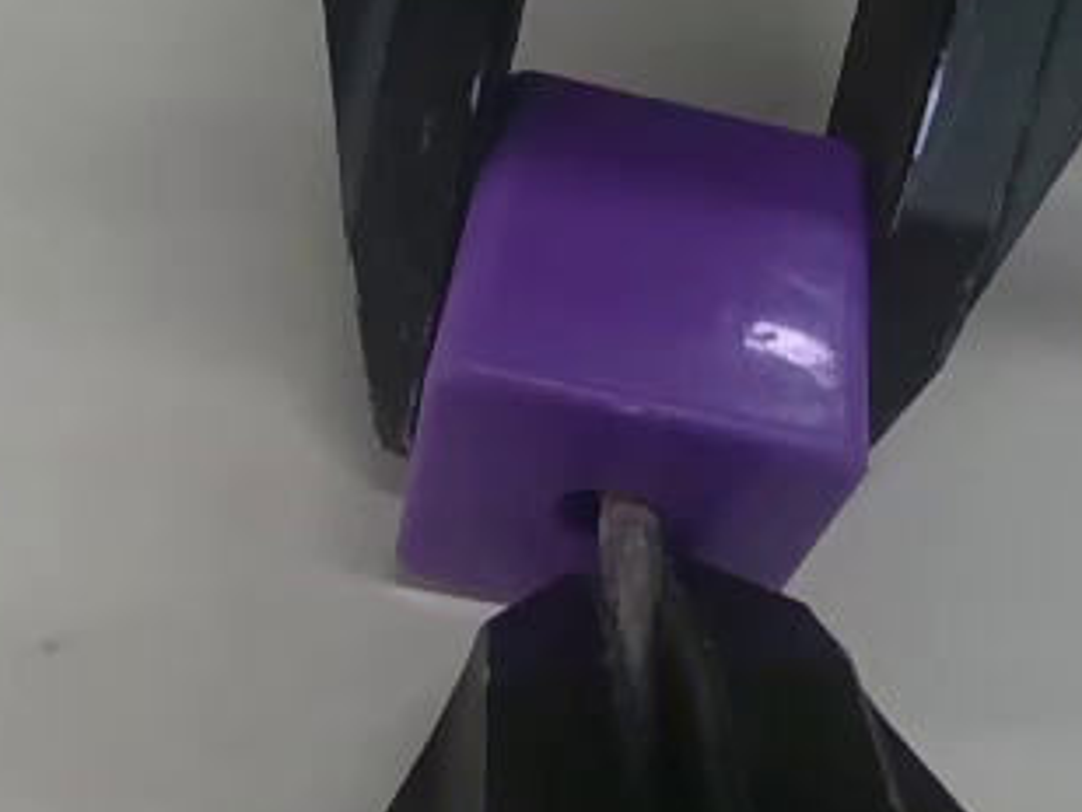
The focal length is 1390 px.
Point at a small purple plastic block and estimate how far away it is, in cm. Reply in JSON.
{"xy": [653, 334], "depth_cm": 9.4}
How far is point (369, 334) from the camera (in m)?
0.106
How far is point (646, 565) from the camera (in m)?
0.094
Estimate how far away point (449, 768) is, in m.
0.073
